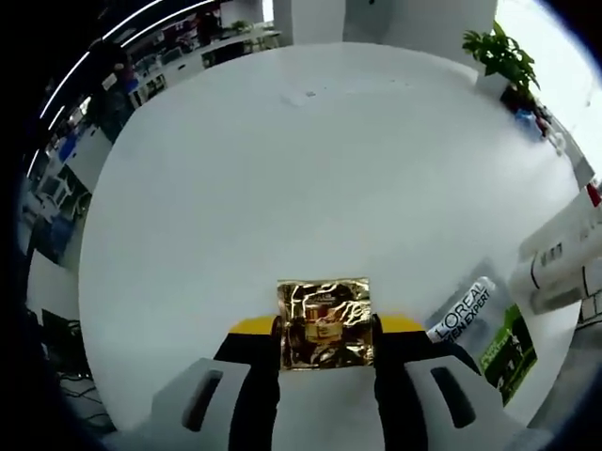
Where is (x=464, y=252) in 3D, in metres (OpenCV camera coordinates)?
(0.128, 0.018, 0.145)

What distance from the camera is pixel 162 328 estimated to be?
0.367 ft

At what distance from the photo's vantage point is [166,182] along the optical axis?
18.2 cm

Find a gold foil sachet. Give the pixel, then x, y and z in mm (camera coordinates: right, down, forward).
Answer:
(324, 324), at (3, 60, 119)

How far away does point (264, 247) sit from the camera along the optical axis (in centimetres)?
14.7

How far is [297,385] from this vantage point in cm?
10.2

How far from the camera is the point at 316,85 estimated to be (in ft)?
0.93

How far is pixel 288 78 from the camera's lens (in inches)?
12.12

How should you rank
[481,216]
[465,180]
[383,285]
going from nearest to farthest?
[383,285] → [481,216] → [465,180]

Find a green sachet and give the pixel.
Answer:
(506,340)

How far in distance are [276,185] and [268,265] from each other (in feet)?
0.24

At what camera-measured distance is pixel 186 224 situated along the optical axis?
0.513 feet

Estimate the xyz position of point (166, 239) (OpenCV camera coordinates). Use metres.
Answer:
(-0.148, 0.007, 0.149)

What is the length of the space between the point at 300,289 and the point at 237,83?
0.44m

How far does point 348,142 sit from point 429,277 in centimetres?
15.9

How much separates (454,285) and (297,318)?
0.411 ft

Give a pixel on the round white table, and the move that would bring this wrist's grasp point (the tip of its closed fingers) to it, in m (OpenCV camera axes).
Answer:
(310, 160), offset (-0.008, -0.122, 0.065)

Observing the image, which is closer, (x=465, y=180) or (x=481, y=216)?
(x=481, y=216)

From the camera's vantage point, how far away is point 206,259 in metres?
0.14
